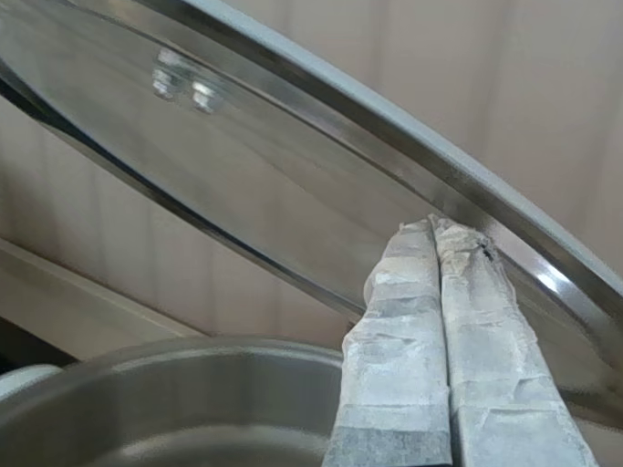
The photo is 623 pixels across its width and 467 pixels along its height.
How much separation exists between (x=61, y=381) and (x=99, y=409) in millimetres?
34

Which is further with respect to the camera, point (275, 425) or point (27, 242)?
point (27, 242)

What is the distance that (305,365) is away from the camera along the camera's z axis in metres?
0.415

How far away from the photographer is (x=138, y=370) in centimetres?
40.3

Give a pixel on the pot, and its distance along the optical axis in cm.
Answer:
(167, 448), 42.5 cm

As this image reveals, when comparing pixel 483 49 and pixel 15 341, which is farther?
pixel 15 341

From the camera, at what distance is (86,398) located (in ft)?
1.265

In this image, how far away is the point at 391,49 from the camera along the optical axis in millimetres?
370

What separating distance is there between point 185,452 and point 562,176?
318mm

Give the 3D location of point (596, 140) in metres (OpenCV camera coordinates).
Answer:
(0.158, -0.052, 0.312)

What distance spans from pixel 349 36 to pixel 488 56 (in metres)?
0.095

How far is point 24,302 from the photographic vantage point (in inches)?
25.29

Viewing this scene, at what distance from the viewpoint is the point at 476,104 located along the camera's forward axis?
348mm

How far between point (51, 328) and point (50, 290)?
0.065 m

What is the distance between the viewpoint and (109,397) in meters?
0.397

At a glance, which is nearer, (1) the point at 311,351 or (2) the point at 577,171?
(2) the point at 577,171

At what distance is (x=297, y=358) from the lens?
16.33 inches

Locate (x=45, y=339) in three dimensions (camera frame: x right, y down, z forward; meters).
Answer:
(-0.251, 0.102, 0.589)
